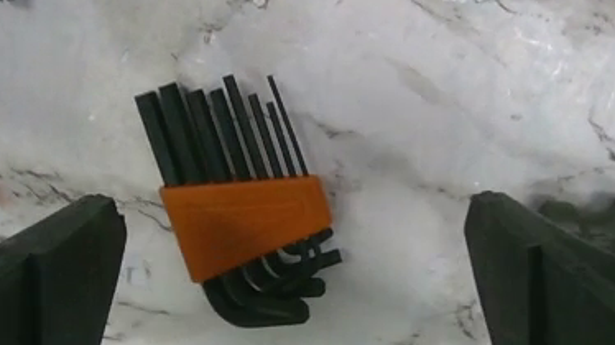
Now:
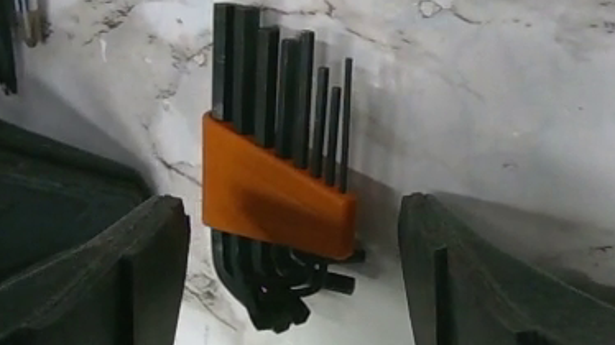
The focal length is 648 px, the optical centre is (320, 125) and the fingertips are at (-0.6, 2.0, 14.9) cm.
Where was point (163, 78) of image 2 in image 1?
[211, 13]
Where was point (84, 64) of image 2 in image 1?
out of view
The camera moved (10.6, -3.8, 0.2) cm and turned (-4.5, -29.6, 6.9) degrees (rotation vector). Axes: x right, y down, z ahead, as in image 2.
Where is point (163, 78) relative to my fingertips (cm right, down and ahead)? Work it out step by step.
Match in image 1: (211, 13)
Lens distortion: small
Corrected for the turn = (211, 13) rotated by (4.5, 29.6, -6.9) degrees = (539, -54)
Parallax in x = 539 − 163 = 376 px
Pixels from centre = 539 − 320 = 219 px
Depth = (focal length × move right − pixels from centre × move ahead) ÷ parallax = (648 × 10.6 − 219 × 0.2) ÷ 376 = (6868.8 − 43.8) ÷ 376 = 6825 ÷ 376 = 18.2 cm
Right of the camera = (x − centre x) × depth ÷ focal length = (163 − 320) × 18.2 ÷ 648 = -4.4 cm
Down from the camera = (y − centre y) × depth ÷ focal length = (78 − 125) × 18.2 ÷ 648 = -1.3 cm
From the fingertips = (right, down, depth) − fingertips = (-4.4, -1.3, 18.2) − (-0.6, 2.0, 14.9) = (-3.8, -3.3, 3.3) cm
Between the fingers? no
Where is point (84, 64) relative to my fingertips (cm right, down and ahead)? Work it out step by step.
Match in image 1: out of view, so can't triangulate
Depth by eye ≈ 19.6 cm
Right of the camera = (x − centre x) × depth ÷ focal length = (84 − 320) × 19.6 ÷ 648 = -7.1 cm
Down from the camera = (y − centre y) × depth ÷ focal length = (64 − 125) × 19.6 ÷ 648 = -1.8 cm
From the fingertips = (right, down, depth) − fingertips = (-7.1, -1.8, 19.6) − (-0.6, 2.0, 14.9) = (-6.5, -3.8, 4.7) cm
Between the fingers? no
